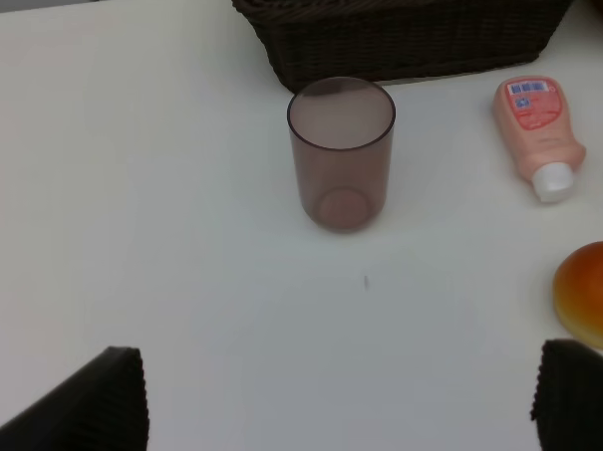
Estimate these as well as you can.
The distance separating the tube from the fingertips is 363 millimetres.
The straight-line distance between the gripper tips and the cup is 243 millimetres.
